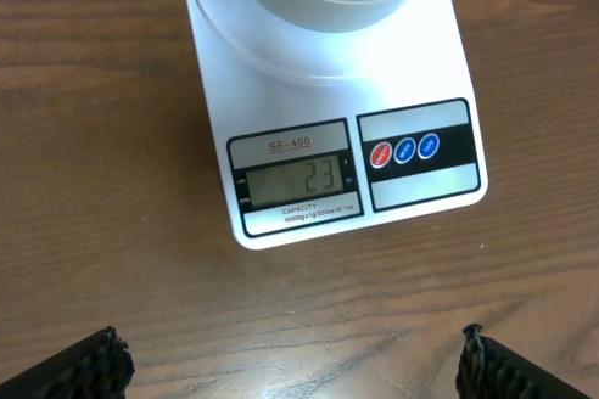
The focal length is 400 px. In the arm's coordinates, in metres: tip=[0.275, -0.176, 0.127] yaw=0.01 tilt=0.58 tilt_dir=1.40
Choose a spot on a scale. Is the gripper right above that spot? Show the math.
Scale: pixel (341, 107)
Where the gripper would land: (267, 303)
Error right in the picture ≈ 0.037 m
Error up in the picture ≈ 0.110 m
Picture right, in the arm's axes = (cos(yaw), sin(yaw)) = (cos(0.01), sin(0.01)) = (1.000, 0.010)
Picture up, in the arm's axes = (-sin(yaw), cos(yaw)) = (-0.010, 1.000)
Move = error right * picture right + error up * picture up = 0.037 * (1.000, 0.010) + 0.110 * (-0.010, 1.000) = (0.036, 0.110) m
Goal = tip + move = (0.275, -0.176) + (0.036, 0.110) = (0.311, -0.066) m
Distance to move = sqrt(0.036^2 + 0.110^2) = 0.116 m
Lined up (within 0.02 m)? 0.116 >= 0.02, so no
